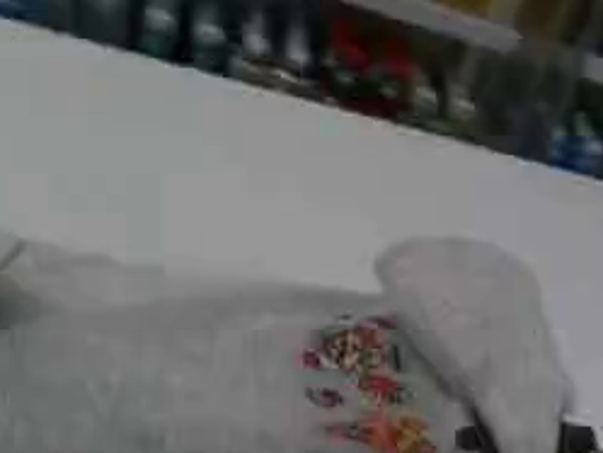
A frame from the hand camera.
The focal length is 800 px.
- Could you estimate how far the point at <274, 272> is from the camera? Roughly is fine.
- 37 centimeters
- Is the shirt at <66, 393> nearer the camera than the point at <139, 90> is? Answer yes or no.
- yes
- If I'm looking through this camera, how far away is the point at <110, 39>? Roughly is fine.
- 128 centimeters
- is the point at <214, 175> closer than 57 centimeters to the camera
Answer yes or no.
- yes
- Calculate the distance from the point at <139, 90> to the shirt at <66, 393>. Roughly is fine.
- 27 centimeters
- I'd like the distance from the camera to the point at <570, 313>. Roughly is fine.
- 40 centimeters
